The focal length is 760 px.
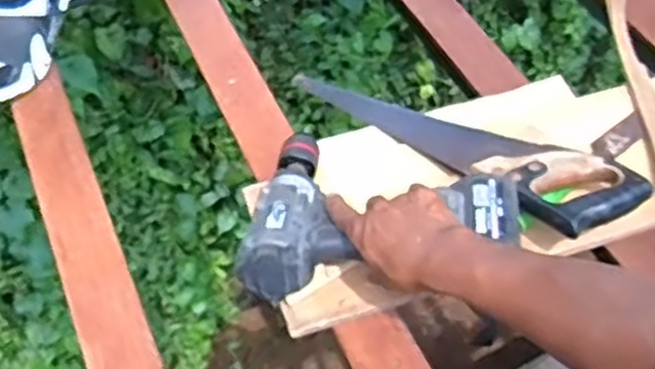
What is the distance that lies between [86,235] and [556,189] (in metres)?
0.496

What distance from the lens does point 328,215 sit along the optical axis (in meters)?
0.737

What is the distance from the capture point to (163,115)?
2146mm

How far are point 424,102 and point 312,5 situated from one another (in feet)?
2.062

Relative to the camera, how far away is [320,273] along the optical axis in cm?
74.8

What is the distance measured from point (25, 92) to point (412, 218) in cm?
57.2

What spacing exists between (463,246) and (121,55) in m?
1.652

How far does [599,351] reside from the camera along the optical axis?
1.573 ft

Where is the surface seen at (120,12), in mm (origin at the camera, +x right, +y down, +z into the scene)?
(-530, -444, 2005)

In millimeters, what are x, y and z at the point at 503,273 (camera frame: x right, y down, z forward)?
(127, 64, 538)

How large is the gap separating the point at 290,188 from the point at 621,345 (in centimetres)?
37.2

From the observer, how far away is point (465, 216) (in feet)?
2.291

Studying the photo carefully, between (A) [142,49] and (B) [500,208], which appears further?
(A) [142,49]

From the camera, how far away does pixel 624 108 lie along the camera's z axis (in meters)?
0.854

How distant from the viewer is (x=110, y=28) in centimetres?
201.5

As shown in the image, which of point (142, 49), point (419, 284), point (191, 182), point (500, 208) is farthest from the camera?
point (191, 182)

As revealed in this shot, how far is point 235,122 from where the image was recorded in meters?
0.932

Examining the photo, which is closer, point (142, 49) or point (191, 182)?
point (142, 49)

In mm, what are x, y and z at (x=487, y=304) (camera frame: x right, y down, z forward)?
(117, 88, 546)

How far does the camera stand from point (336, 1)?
83.08 inches

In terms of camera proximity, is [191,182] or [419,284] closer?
[419,284]

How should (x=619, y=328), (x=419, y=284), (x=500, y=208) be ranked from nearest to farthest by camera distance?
(x=619, y=328) → (x=419, y=284) → (x=500, y=208)

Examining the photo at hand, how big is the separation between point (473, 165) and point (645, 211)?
19.1 centimetres
